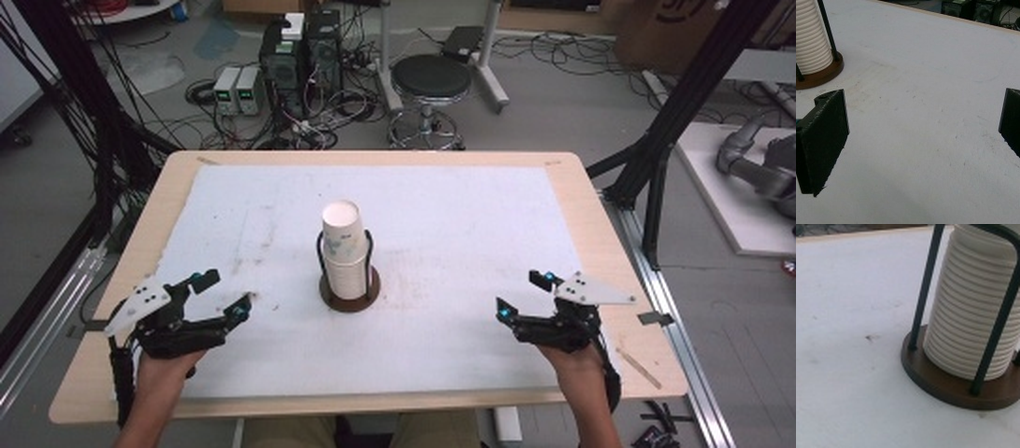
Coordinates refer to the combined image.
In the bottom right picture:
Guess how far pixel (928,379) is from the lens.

26.0 cm

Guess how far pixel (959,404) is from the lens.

25.5 cm

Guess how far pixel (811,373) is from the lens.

25.5 cm

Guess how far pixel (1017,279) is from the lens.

20.4 cm

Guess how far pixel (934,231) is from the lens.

23.3 cm

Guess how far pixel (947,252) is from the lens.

24.5 cm

